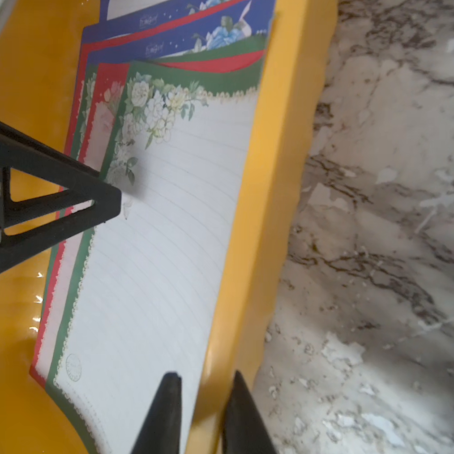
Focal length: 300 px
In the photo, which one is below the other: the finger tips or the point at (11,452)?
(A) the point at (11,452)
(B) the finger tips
A

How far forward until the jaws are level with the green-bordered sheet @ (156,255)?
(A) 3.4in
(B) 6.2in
A

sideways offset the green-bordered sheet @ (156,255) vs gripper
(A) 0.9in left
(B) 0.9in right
A

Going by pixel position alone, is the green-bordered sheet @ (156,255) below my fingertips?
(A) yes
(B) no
B

